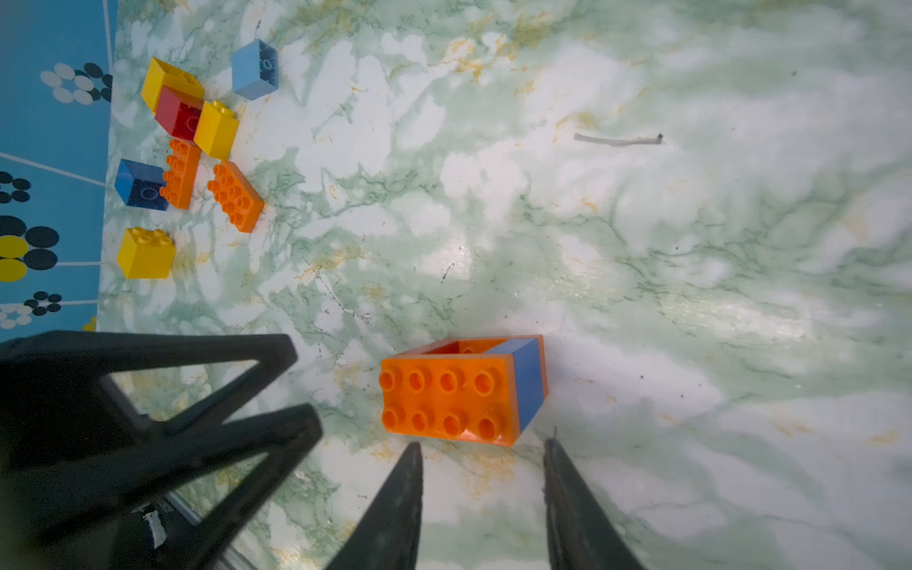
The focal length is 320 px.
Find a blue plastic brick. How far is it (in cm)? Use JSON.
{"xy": [254, 60], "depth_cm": 25.3}
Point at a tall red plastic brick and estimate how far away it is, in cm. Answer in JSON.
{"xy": [178, 109], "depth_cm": 27.8}
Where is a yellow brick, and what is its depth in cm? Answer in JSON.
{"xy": [147, 248], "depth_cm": 31.3}
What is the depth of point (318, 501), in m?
0.240
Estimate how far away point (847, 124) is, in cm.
12.5
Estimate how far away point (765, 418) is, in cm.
13.4
